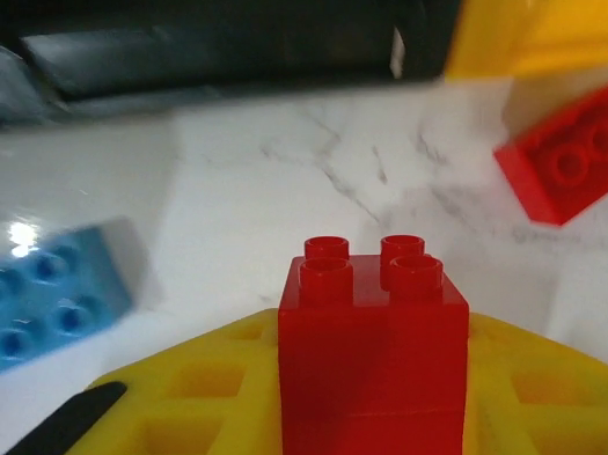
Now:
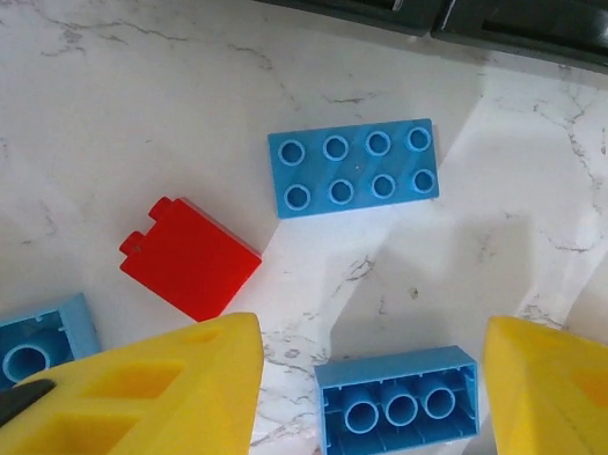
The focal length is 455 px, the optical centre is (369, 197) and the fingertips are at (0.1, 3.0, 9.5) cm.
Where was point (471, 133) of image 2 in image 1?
[178, 210]
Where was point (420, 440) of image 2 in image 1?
out of view
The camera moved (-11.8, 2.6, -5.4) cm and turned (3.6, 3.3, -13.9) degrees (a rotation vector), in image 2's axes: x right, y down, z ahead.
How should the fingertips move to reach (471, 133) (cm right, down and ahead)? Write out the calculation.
Same point in image 1: (178, 210)
Lens distortion: small
Corrected for the turn = (178, 210) rotated by (-3.6, -3.3, 13.9) degrees = (146, 188)
Shift in x = 146 - 471 = -325 px
Pixels from centre = 146 - 369 = -223 px
Depth = (focal length * move right - pixels from centre * move ahead) / shift = (455 * (-11.8) - (-223) * (-5.4)) / (-325) = (-5369 - 1204.2) / (-325) = -6573.2 / (-325) = 20.2 cm
Right of the camera = (x - centre x) * depth / focal length = (471 - 369) * 20.2 / 455 = 4.5 cm
Down from the camera = (y - centre y) * depth / focal length = (133 - 197) * 20.2 / 455 = -2.8 cm
Offset = (right, down, depth) - fingertips = (4.5, -2.8, 20.2) - (0.1, 3.0, 9.5) = (4.4, -5.8, 10.7) cm
Between the fingers? no
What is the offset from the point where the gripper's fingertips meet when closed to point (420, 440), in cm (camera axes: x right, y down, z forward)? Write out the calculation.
Same point in image 1: out of view, so can't triangulate
Depth by eye ≈ 17.8 cm
Right of the camera = (x - centre x) * depth / focal length = (420 - 369) * 17.8 / 455 = 2.0 cm
Down from the camera = (y - centre y) * depth / focal length = (440 - 197) * 17.8 / 455 = 9.5 cm
Offset = (right, down, depth) - fingertips = (2.0, 9.5, 17.8) - (0.1, 3.0, 9.5) = (1.9, 6.5, 8.3) cm
Between the fingers? no
